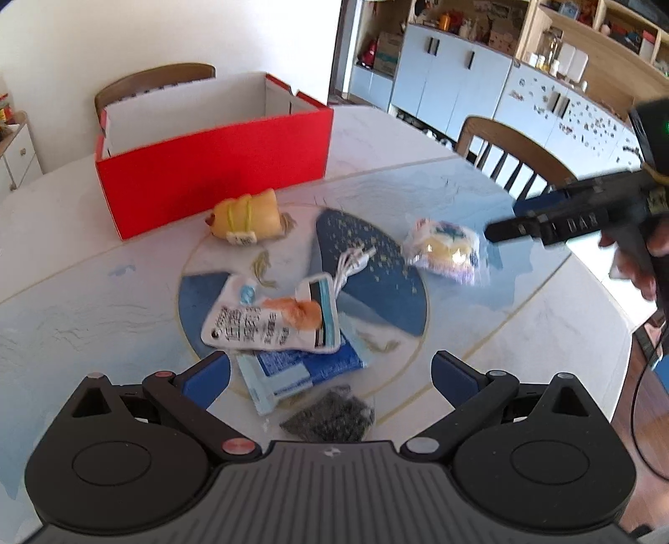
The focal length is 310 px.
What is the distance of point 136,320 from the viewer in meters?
0.232

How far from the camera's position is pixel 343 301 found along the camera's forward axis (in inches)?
11.05

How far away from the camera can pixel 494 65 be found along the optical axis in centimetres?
130.5

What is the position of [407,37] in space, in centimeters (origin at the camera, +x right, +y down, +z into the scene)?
(50.0, -161.6, 163.7)

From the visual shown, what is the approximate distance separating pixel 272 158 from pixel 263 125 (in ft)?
0.156

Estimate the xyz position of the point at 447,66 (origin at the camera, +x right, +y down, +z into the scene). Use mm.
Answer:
(716, -1301, 1552)

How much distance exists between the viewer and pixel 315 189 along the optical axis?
396 millimetres

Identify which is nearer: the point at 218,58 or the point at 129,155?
the point at 129,155

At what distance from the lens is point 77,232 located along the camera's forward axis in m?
0.290

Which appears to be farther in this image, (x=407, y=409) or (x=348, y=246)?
(x=348, y=246)

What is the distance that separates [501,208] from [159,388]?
0.498 meters

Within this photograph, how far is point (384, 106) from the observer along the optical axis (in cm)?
214.3

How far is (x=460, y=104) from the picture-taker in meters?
1.641

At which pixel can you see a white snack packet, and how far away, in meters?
(268, 320), 0.240 meters

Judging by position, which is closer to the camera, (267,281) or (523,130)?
(267,281)

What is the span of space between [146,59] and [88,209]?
784 mm

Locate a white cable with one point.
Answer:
(349, 262)

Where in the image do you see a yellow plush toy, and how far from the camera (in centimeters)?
(247,216), 28.6 centimeters

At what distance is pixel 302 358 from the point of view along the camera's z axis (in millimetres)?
227

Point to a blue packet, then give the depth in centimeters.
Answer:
(301, 370), 22.0 centimeters

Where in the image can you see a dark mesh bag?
(330,416)

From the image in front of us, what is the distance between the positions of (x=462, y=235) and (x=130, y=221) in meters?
0.359

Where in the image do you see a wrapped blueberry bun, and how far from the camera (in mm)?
(445, 253), 293 mm
